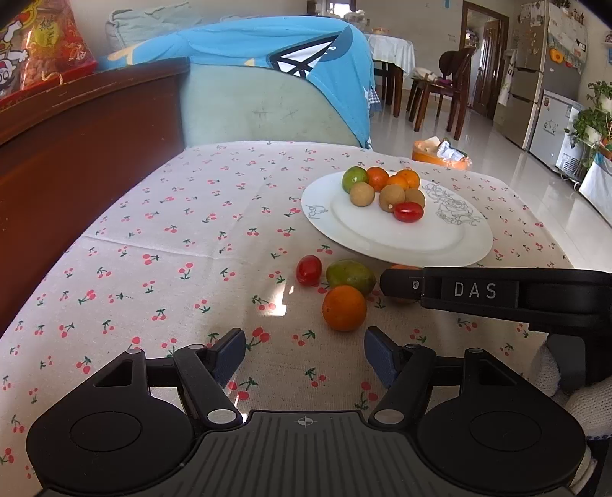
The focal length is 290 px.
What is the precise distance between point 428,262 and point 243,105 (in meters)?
0.388

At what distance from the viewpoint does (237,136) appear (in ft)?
1.488

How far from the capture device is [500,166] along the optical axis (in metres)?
1.717

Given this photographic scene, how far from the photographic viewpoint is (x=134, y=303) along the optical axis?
19.2 cm

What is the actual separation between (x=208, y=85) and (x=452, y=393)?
52.7 centimetres

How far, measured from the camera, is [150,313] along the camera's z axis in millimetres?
186

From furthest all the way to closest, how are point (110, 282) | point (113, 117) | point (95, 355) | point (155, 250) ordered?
point (113, 117) → point (155, 250) → point (110, 282) → point (95, 355)

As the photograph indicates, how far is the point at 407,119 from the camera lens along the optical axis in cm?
224.6

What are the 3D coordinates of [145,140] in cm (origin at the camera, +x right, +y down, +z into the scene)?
(-24.0, -18.6, 34.7)

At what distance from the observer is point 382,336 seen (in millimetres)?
122

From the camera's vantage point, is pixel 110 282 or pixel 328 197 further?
pixel 328 197

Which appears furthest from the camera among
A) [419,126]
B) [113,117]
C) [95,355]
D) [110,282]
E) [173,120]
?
[419,126]

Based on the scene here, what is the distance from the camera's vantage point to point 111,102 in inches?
9.91

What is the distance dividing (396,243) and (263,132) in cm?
32.2

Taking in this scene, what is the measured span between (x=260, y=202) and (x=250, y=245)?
7.8 cm

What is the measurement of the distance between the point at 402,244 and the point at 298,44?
34.1cm

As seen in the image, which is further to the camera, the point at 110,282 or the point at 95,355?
the point at 110,282

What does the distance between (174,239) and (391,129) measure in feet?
7.015

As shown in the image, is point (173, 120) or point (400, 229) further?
point (173, 120)

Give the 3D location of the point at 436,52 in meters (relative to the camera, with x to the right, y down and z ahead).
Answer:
(1.986, -3.249, 3.142)

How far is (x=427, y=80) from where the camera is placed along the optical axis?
1.742 m

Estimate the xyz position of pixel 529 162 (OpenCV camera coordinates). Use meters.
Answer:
(2.118, -0.980, 1.981)

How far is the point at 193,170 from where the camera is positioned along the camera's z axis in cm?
37.4
